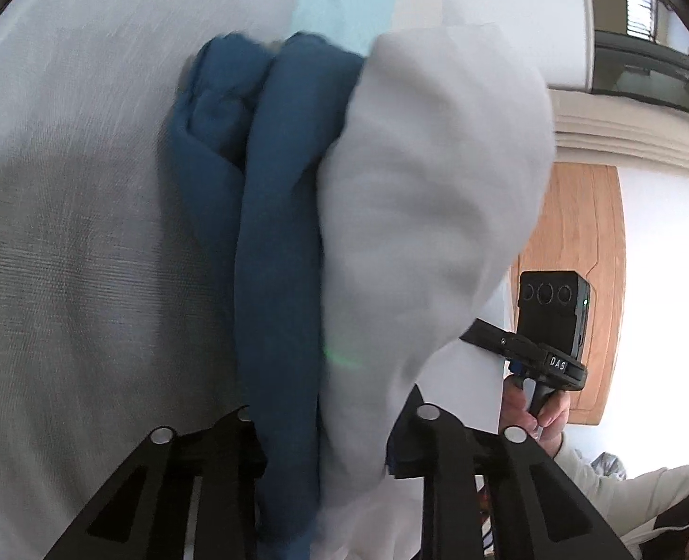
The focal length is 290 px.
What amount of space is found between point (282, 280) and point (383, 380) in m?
0.03

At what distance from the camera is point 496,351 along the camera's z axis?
0.605 ft

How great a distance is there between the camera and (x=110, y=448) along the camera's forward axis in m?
0.06

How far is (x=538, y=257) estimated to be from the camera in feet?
3.45

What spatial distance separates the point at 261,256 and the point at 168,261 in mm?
46

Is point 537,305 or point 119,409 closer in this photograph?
point 119,409

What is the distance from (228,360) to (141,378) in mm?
38

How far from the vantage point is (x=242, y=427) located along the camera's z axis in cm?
7.0

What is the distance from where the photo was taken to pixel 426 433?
6.9 cm

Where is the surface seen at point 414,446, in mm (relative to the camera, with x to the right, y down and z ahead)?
(19, 44, 67)

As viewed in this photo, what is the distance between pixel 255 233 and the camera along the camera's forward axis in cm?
6.9

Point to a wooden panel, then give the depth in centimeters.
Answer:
(572, 245), 96.6 centimeters

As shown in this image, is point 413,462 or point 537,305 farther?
point 537,305

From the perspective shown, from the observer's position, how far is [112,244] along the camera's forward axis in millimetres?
71

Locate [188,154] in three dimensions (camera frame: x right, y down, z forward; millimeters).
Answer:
(-51, -42, 80)

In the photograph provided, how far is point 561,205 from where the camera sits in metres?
0.99

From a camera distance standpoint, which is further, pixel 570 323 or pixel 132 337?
pixel 570 323
